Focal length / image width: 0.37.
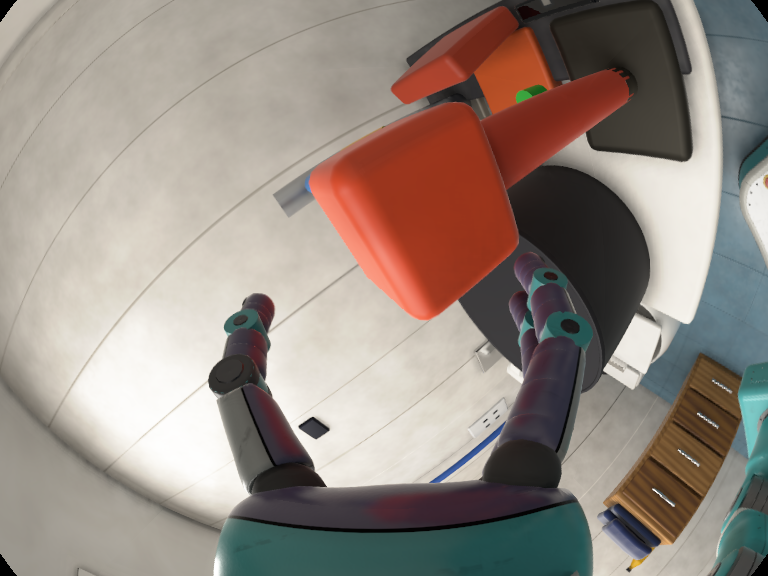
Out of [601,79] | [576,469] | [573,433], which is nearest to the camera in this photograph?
[601,79]

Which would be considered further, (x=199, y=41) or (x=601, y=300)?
(x=199, y=41)

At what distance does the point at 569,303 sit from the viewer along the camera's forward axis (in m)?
0.076

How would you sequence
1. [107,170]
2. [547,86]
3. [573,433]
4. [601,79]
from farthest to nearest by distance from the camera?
[573,433] > [107,170] > [547,86] > [601,79]

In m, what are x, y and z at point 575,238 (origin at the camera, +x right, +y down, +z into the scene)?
(0.269, -0.070, 0.328)

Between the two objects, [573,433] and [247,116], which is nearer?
[247,116]

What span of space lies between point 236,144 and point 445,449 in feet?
4.953

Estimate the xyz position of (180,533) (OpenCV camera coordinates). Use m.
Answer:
(-0.917, 1.106, 0.672)

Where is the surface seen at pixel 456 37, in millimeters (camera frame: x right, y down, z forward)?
(96, -332, 259)

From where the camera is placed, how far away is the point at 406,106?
62.2cm

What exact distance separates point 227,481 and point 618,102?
1.429 meters

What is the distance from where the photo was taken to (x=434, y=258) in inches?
4.75

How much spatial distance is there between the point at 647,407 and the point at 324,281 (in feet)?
7.739

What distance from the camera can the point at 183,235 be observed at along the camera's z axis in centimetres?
52.4

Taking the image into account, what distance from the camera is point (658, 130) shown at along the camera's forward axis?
19.4 centimetres

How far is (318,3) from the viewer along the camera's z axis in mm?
427

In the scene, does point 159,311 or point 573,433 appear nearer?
point 159,311

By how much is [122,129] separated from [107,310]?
1.478 ft

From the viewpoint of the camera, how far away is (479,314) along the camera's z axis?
662 mm

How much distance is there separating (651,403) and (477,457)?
1433 millimetres

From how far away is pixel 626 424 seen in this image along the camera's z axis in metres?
1.323

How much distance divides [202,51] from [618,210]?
90.4 cm

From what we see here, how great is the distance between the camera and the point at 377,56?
1.779 feet
